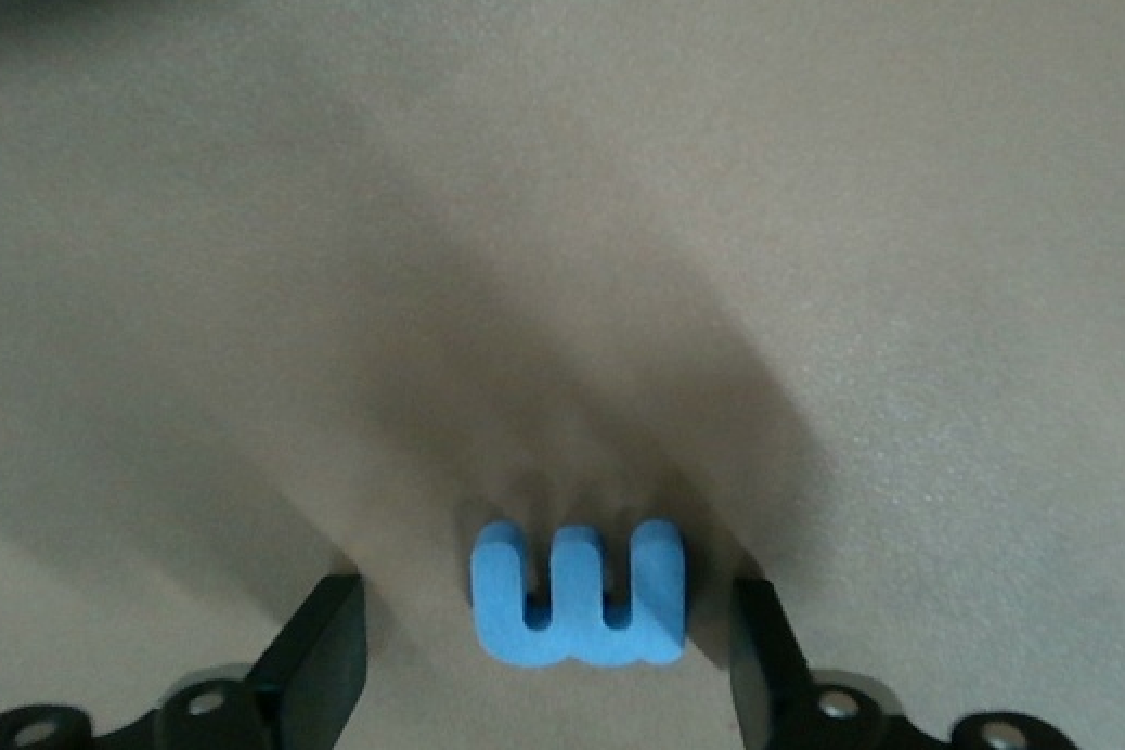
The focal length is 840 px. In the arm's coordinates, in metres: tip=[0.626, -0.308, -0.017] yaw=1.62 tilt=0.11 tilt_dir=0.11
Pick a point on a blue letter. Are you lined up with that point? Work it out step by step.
Blue letter: pixel (575, 595)
Going straight down, the gripper lands at: (545, 643)
Gap right in the image ≈ 0.007 m
Gap up in the image ≈ 0.020 m
Image right, in the arm's axes = (cos(yaw), sin(yaw)) = (cos(1.62), sin(1.62)) = (-0.049, 0.999)
Image up, in the arm's axes = (-sin(yaw), cos(yaw)) = (-0.999, -0.049)
Move = gap right * image right + gap up * image up = 0.007 * (-0.049, 0.999) + 0.020 * (-0.999, -0.049) = (-0.020, 0.006) m
Goal = tip + move = (0.626, -0.308) + (-0.020, 0.006) = (0.606, -0.302) m
Distance to move = sqrt((-0.020)^2 + 0.006^2) = 0.021 m
Lined up (within 0.02 m)? 0.021 >= 0.02, so no
